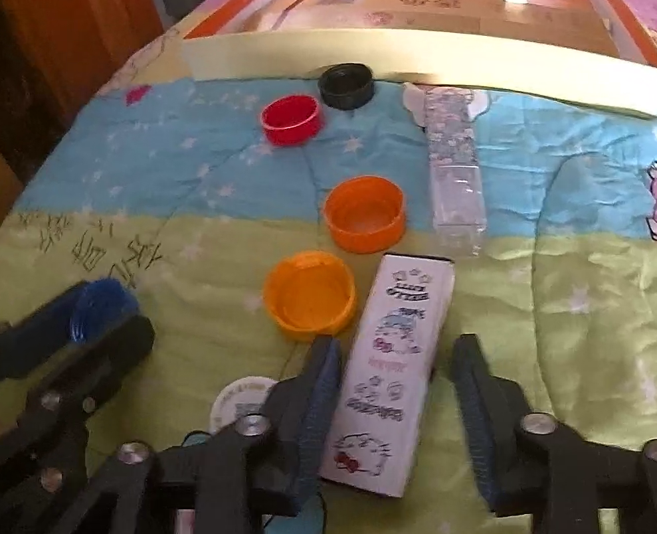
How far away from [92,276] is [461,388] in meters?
0.162

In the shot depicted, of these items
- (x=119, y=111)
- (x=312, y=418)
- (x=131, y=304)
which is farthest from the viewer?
(x=119, y=111)

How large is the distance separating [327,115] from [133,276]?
12.3 centimetres

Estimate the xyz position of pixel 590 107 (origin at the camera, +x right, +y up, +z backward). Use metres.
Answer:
(0.138, 0.086, -0.175)

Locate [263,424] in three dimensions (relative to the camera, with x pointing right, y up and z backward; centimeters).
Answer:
(-1.5, -3.3, -8.3)

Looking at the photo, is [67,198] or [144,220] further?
[67,198]

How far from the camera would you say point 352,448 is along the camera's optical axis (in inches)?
4.16

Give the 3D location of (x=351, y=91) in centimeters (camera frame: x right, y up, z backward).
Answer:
(1.0, 9.1, -20.1)

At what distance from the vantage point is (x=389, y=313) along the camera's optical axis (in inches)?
4.96

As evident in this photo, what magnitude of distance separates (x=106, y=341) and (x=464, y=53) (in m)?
0.205

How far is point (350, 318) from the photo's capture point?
0.436 feet

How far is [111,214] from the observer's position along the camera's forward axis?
0.622ft

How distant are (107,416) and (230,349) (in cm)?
5.8

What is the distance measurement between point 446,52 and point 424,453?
0.609 feet

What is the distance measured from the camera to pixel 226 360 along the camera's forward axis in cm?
13.8

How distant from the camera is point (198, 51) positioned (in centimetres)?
23.0

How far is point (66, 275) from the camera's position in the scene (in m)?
0.173

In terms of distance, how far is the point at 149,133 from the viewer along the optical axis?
0.735ft

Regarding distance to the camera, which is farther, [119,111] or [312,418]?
[119,111]

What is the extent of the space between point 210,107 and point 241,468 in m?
0.213

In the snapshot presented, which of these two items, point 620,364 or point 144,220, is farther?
point 144,220

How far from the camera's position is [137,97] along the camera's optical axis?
0.257m

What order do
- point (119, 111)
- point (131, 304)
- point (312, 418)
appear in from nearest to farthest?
point (312, 418) < point (131, 304) < point (119, 111)
